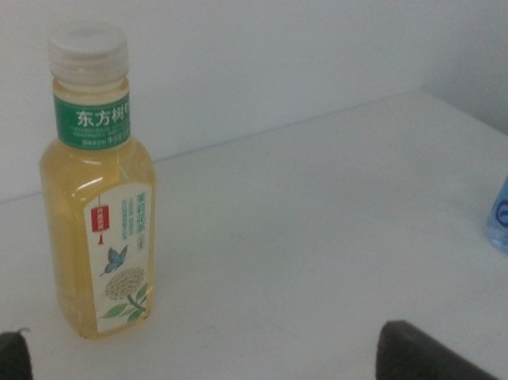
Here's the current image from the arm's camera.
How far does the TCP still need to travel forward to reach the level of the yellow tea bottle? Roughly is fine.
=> 20 cm
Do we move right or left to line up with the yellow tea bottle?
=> left
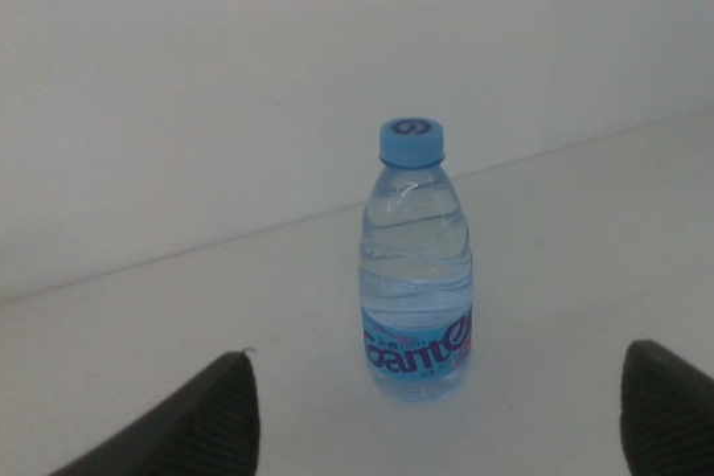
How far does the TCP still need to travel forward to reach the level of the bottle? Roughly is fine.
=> 18 cm
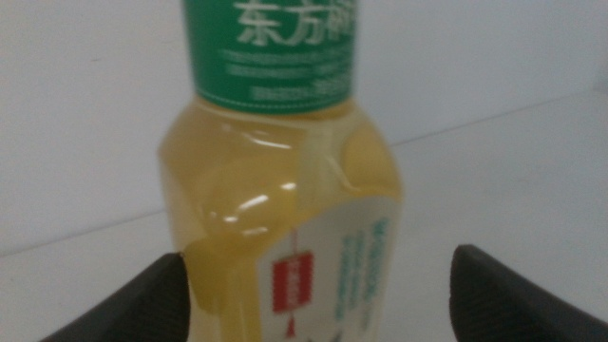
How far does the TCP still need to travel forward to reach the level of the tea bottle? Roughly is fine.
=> 19 cm
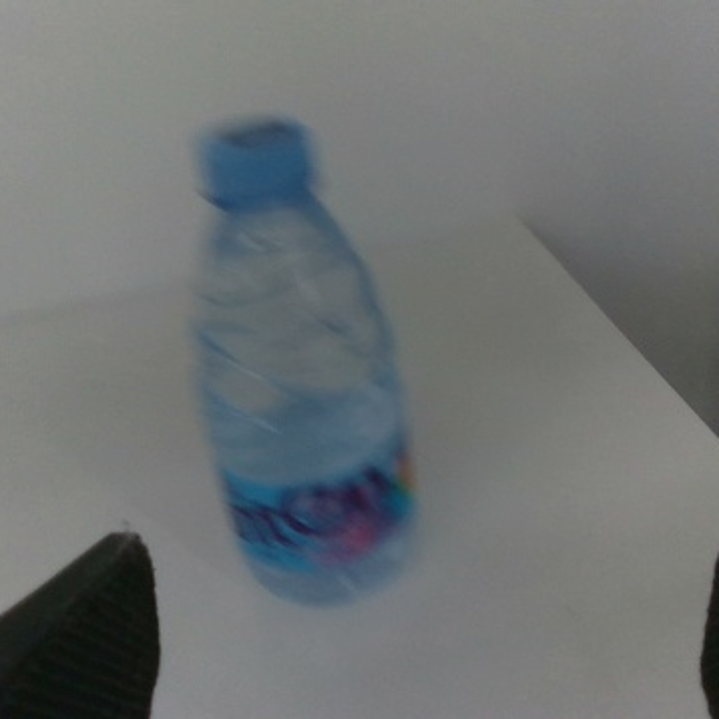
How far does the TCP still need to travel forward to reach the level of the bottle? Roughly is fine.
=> 15 cm
